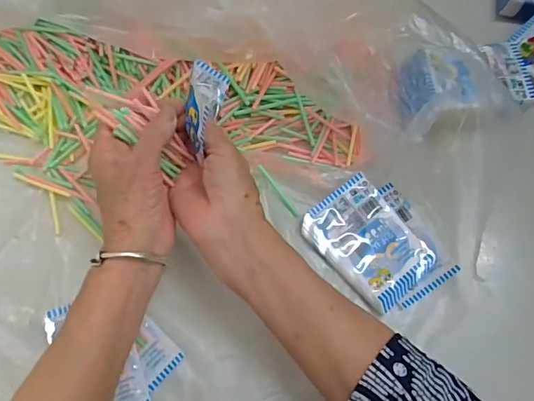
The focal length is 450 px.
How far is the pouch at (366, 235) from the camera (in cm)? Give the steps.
Edges: (326, 196), (413, 288)
Physical size ≈ 11.6 cm
Size in the image = sqrt((413 - 326)^2 + (288 - 196)^2) = 127 px
Depth = focal length * physical size / size in the image = 450 * 11.6 / 127 = 41.1 cm
